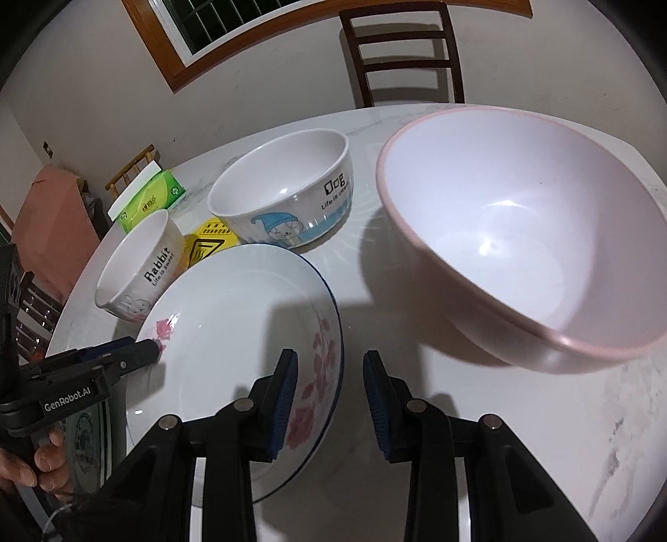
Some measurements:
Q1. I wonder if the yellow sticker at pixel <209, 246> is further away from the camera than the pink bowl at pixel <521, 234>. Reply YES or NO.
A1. YES

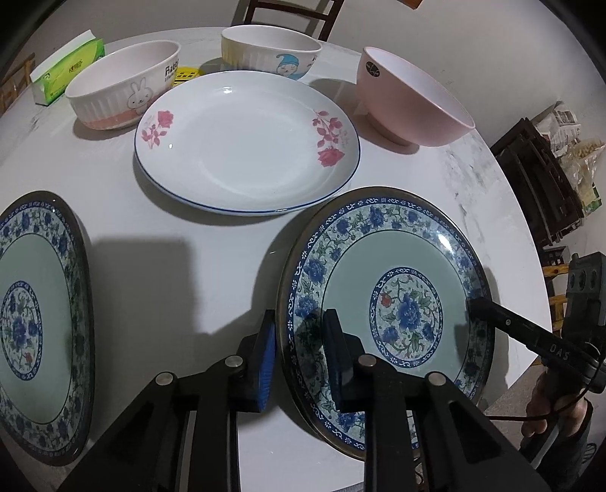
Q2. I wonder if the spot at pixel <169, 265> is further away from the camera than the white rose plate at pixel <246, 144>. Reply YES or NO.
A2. NO

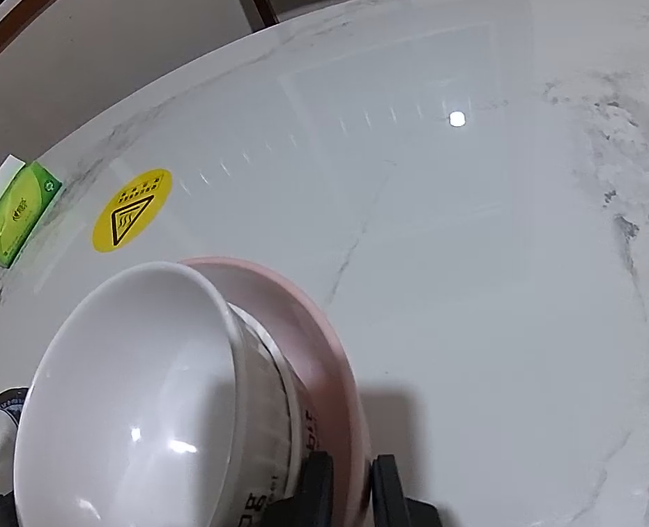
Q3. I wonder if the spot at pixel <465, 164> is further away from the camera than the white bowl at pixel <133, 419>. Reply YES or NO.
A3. YES

